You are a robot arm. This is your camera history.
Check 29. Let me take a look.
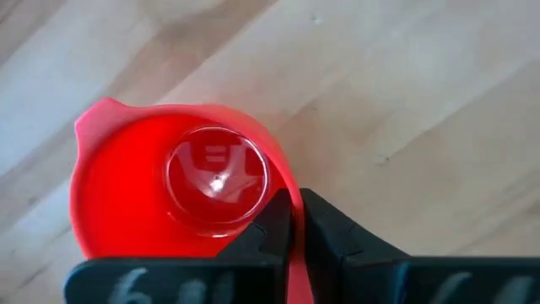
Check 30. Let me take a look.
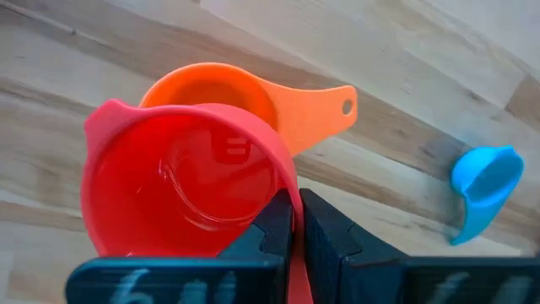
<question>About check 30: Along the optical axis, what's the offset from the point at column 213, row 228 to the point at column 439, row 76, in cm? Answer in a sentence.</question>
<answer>It's 10.8cm deeper.</answer>
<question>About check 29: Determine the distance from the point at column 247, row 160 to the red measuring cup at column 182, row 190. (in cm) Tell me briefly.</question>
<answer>approx 3.5cm</answer>
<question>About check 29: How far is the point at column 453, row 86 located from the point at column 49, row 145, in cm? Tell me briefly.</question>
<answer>Estimated: 19.8cm.</answer>
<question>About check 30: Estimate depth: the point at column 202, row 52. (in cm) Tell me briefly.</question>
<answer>Depth: 19.0cm.</answer>
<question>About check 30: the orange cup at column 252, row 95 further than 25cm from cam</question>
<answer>no</answer>
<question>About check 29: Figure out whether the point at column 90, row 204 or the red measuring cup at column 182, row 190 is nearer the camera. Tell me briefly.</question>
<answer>The point at column 90, row 204, it seems.</answer>
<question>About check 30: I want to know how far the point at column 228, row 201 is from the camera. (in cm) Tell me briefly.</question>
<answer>13.4cm or so.</answer>
